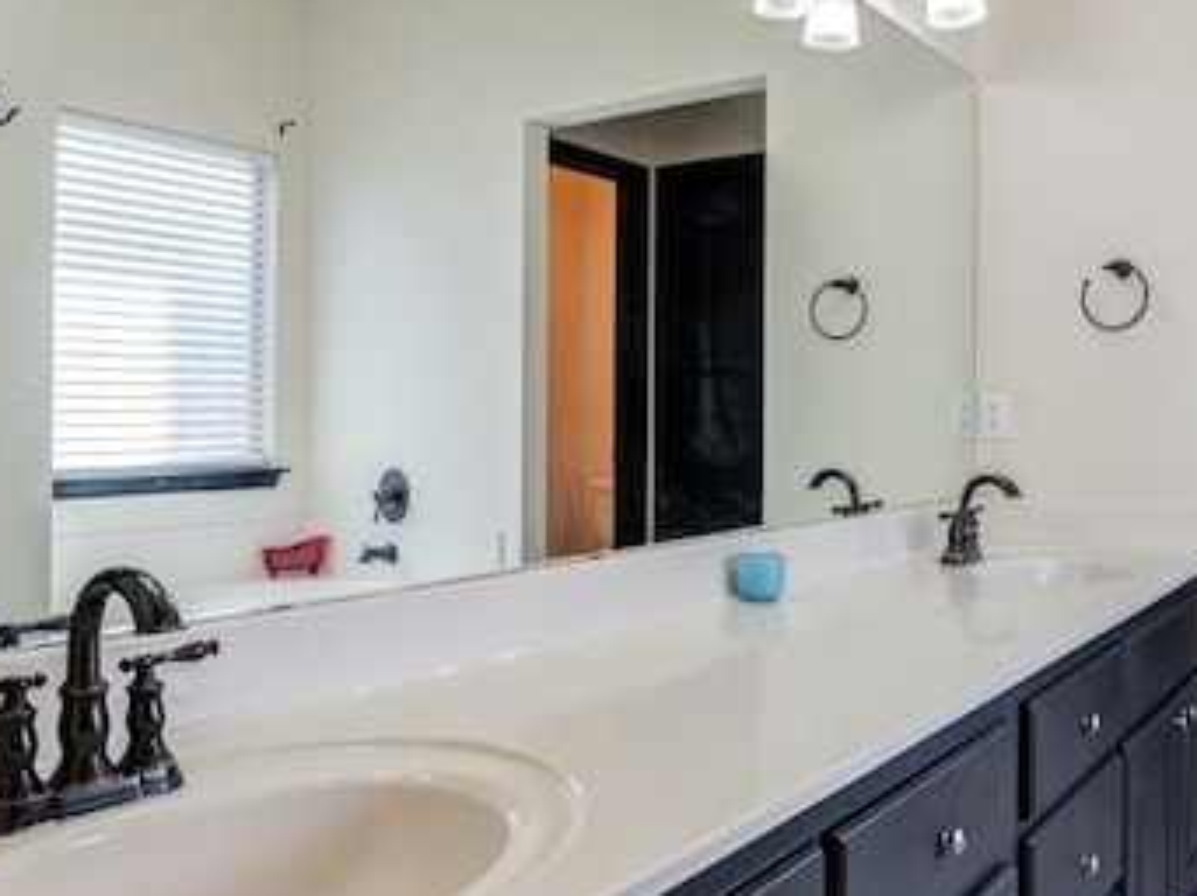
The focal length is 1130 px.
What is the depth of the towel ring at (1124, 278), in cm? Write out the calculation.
Edge pixels: (1115, 257), (1114, 334)
True size ≈ 18.6 cm
Apparent size = √((1115 − 1114)² + (334 − 257)²) = 77 px
Distance = focal length × true size ÷ apparent size = 1130 × 18.6 ÷ 77 = 273.0 cm
